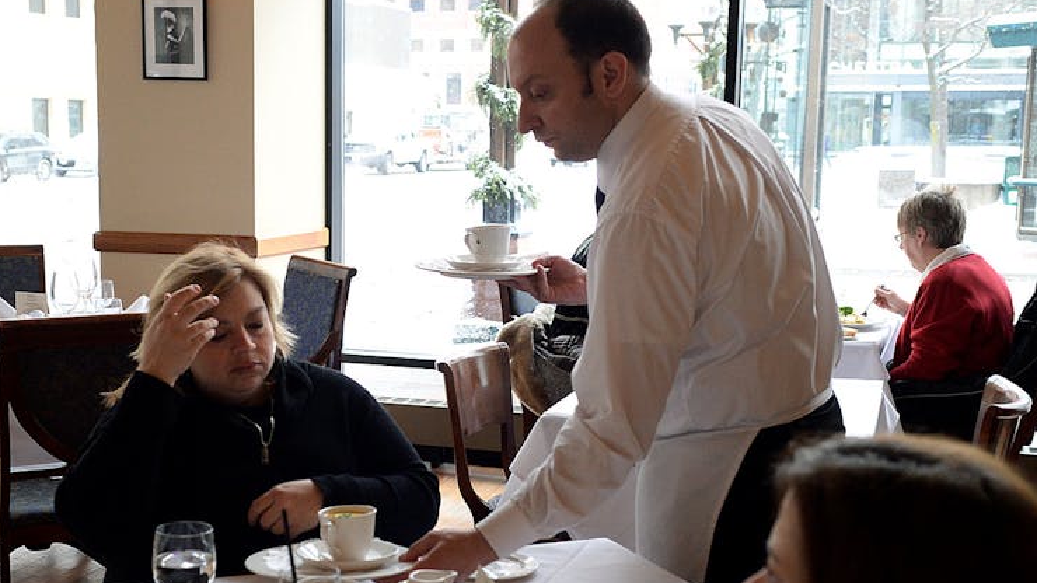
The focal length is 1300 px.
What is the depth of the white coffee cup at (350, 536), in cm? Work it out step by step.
Endpoints: (348, 504), (348, 567)
Physical span: about 9.3 cm
Span in pixels = 567 - 504 = 63 px
Depth = focal length * physical span / span in pixels = 1300 * 9.3 / 63 = 191.9 cm
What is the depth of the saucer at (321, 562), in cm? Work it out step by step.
Endpoints: (245, 561), (401, 560)
Physical span: about 23.2 cm
Span in pixels = sqrt((401 - 245)^2 + (561 - 560)^2) = 156 px
Depth = focal length * physical span / span in pixels = 1300 * 23.2 / 156 = 193.3 cm
